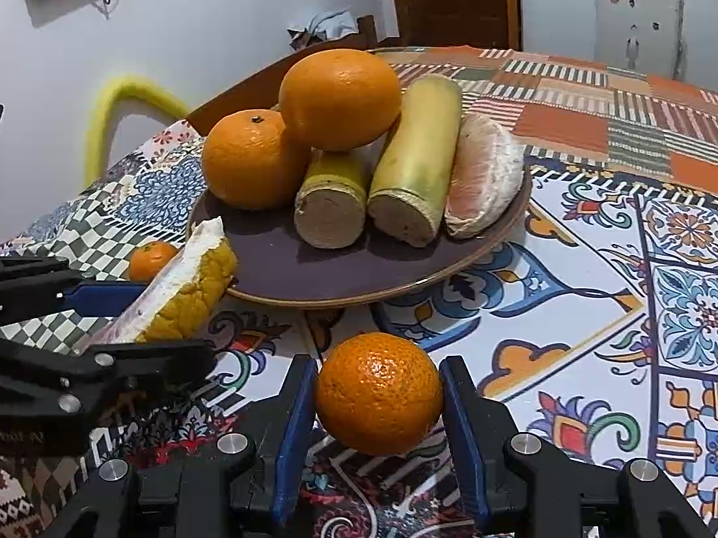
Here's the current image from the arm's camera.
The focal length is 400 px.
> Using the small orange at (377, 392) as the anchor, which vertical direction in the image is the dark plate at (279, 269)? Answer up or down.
up
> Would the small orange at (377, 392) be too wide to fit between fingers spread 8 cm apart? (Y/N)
N
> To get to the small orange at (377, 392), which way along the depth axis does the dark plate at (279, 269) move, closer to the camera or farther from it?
closer
